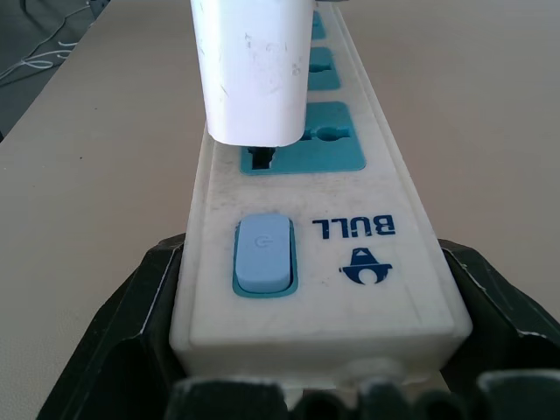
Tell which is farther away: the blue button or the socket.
the socket
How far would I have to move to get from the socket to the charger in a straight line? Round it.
About 0.03 m apart.
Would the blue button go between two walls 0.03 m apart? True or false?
true
